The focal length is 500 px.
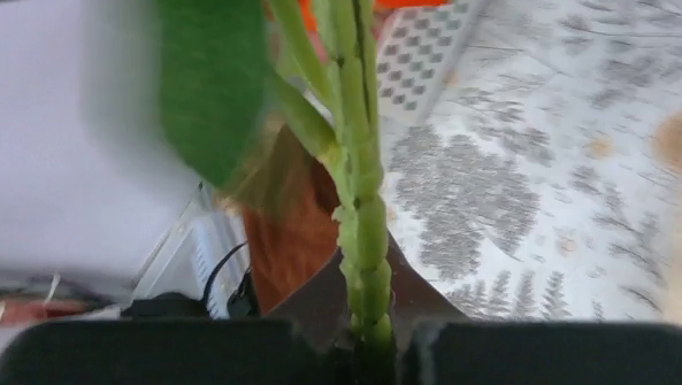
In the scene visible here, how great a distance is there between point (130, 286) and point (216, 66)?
73.8cm

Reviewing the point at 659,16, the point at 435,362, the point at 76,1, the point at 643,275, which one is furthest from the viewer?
the point at 76,1

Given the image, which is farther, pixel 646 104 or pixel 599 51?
pixel 599 51

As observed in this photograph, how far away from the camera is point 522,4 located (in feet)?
1.239

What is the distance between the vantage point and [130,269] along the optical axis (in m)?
0.765

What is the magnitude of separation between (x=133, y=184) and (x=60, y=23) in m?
0.229

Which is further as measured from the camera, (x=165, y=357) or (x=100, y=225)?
(x=100, y=225)

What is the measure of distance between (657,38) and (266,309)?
15.81 inches

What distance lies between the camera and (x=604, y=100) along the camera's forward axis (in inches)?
12.33

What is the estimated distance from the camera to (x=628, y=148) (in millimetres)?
296

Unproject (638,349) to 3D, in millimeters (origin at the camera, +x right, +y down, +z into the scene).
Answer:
(20, 10, 32)

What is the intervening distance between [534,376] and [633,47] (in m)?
0.345

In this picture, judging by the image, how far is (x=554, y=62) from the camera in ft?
1.136

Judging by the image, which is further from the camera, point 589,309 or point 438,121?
point 438,121

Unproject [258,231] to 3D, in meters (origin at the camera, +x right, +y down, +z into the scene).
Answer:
(-0.084, 0.040, 0.520)

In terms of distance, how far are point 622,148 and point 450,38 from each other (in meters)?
0.170

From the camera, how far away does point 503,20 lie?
0.388 m

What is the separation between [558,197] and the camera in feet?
1.060

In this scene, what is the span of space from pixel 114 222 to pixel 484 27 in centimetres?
54.7

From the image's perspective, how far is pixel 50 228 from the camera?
65.9cm

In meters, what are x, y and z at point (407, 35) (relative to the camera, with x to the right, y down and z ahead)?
(0.053, -0.124, 0.383)

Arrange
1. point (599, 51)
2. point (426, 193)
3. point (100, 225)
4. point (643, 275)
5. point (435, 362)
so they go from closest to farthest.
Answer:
point (435, 362)
point (643, 275)
point (599, 51)
point (426, 193)
point (100, 225)

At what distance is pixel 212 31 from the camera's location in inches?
4.09
